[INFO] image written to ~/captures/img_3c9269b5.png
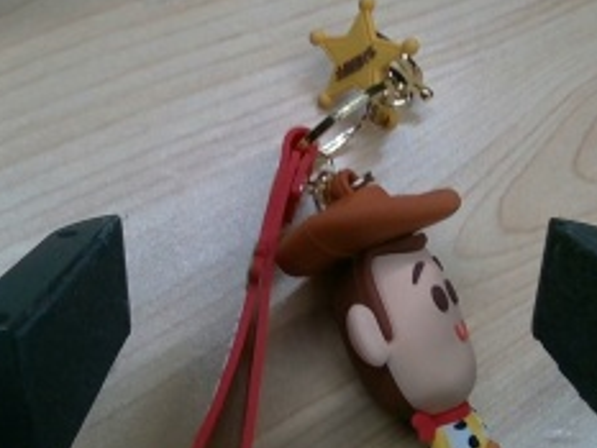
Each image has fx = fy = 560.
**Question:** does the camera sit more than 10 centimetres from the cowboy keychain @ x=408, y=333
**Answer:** Yes

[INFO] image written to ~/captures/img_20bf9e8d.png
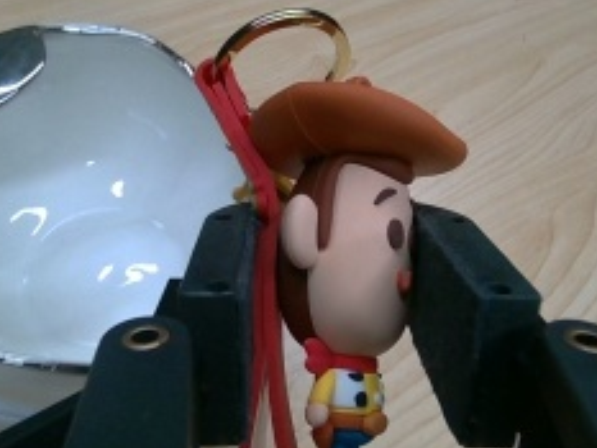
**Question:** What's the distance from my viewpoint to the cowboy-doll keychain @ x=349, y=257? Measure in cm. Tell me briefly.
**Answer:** 9.4 centimetres, roughly.

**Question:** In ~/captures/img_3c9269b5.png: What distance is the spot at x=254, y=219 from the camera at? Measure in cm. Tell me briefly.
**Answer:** Depth: 18.6 centimetres.

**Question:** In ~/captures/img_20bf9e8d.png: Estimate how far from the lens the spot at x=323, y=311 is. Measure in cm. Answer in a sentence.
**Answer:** Its depth is about 9.5 centimetres.

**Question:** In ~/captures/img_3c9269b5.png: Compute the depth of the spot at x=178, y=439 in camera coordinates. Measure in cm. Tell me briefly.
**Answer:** Roughly 15.8 centimetres from the viewpoint.

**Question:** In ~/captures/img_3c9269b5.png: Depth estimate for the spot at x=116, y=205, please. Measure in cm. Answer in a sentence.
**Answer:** The spot at x=116, y=205 sits about 17.8 centimetres away.

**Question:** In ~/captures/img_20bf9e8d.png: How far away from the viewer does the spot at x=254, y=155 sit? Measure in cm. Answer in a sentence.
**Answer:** It's roughly 11.6 centimetres from the lens.

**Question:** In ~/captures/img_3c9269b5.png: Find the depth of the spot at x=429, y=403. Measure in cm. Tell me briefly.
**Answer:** 15.7 centimetres or so.

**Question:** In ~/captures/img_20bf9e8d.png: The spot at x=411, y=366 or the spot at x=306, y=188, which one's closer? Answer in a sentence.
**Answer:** The spot at x=306, y=188 is nearer.

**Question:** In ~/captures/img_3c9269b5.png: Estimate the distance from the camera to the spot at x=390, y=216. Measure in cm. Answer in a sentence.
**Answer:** The depth is 14.9 centimetres.

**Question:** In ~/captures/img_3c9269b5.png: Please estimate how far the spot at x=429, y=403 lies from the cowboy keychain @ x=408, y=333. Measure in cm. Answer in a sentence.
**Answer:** That's roughly 2.1 centimetres.

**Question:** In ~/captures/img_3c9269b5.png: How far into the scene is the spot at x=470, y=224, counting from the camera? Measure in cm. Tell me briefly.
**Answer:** Somewhere near 20.7 centimetres.

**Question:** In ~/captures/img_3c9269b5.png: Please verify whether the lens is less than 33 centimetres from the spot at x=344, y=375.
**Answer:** Yes

